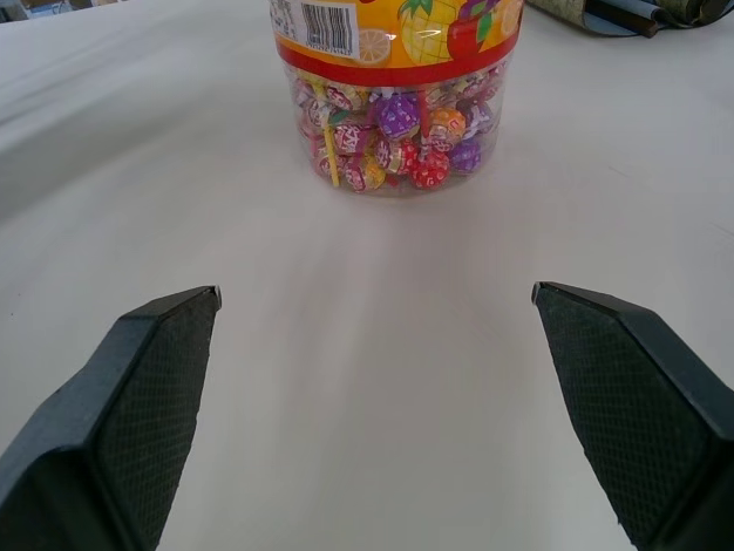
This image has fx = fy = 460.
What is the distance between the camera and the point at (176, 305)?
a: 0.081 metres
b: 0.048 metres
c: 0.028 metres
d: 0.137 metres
a
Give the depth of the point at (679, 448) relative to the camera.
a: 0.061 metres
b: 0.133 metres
a
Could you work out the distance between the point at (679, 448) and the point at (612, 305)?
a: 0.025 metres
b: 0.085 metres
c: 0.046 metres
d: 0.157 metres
a
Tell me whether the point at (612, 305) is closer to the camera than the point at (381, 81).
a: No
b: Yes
b
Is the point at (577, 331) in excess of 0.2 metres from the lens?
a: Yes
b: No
b
